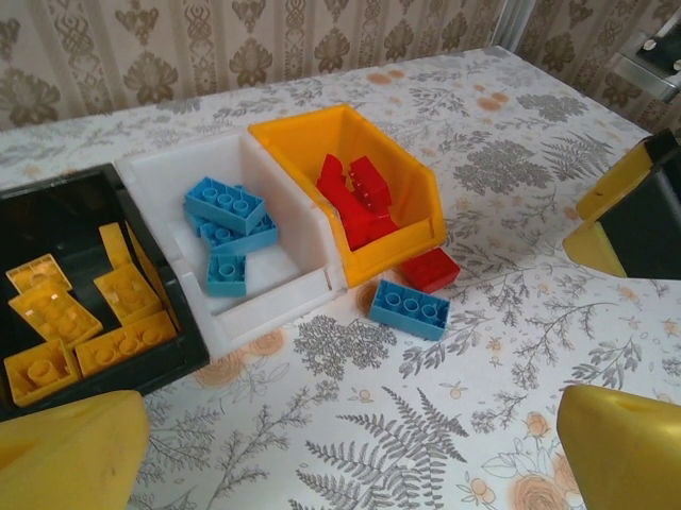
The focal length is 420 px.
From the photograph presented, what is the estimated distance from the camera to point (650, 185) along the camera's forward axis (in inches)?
7.97

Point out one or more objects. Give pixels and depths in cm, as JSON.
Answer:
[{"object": "white bin", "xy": [271, 310], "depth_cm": 31.2}, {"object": "orange-yellow bin", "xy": [409, 182], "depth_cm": 40.1}, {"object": "black bin", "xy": [64, 217], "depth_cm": 33.5}]

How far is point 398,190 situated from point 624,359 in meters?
0.258

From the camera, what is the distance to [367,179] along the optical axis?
0.401m

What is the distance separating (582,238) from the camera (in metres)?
0.235

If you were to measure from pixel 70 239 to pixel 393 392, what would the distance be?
0.299m

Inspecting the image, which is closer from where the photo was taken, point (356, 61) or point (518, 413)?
point (518, 413)

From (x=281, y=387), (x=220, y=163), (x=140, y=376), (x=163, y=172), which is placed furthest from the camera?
(x=220, y=163)

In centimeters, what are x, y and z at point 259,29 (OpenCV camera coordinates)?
(-11.8, -31.5, 57.2)

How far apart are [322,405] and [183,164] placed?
239 mm

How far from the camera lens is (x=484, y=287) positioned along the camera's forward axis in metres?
0.406

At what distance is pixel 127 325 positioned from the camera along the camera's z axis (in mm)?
309

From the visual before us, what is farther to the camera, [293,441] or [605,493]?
[293,441]

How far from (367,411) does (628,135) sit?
2.096 ft

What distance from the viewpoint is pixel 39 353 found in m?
0.265

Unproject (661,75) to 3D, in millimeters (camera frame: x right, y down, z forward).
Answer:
(166, -94, 215)

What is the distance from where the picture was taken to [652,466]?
0.219ft

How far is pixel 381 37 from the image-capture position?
27.59 inches
